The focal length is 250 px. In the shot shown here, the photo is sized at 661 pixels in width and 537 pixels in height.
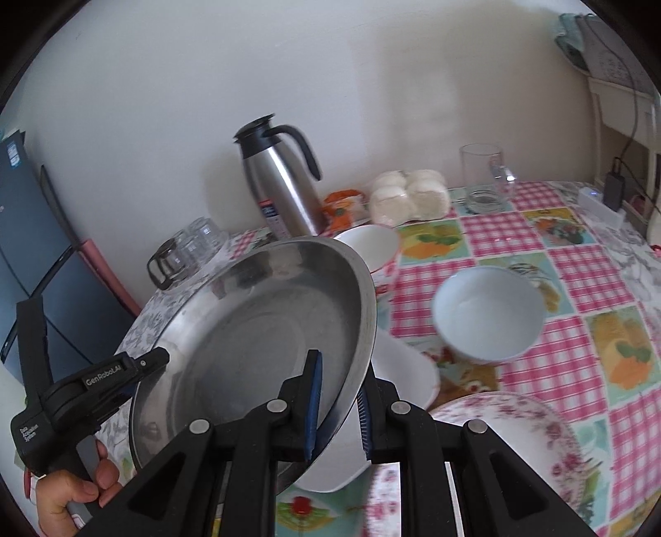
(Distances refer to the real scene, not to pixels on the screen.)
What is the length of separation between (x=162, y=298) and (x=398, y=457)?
77.4 centimetres

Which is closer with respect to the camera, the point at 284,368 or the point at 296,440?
the point at 296,440

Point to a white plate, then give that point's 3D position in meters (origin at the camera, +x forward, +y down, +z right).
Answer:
(396,371), at (0.231, 0.077, 0.059)

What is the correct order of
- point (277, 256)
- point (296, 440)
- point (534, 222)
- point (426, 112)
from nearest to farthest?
point (296, 440), point (277, 256), point (534, 222), point (426, 112)

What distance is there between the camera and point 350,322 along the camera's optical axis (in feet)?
0.48

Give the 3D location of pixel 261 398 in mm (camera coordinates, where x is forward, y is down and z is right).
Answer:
(153, 71, -49)

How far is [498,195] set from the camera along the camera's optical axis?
0.36 meters

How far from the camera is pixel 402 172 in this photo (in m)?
0.46

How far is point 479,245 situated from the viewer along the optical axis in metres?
0.33

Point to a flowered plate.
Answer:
(517, 446)

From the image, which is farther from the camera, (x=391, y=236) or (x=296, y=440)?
(x=391, y=236)

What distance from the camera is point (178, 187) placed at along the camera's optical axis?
668mm

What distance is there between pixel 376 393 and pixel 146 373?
19.9cm

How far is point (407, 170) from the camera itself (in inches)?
20.80

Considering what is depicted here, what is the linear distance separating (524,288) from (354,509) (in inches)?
10.43

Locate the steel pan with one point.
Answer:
(264,347)

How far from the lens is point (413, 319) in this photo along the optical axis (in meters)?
0.29

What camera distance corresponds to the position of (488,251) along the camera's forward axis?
32.0 centimetres

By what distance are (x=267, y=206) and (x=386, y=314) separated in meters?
0.32

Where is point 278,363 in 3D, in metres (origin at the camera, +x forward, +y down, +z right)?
(0.164, 0.049, -0.038)

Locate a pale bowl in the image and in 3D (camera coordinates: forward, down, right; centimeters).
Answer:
(487, 313), at (22.9, 2.3, 15.9)
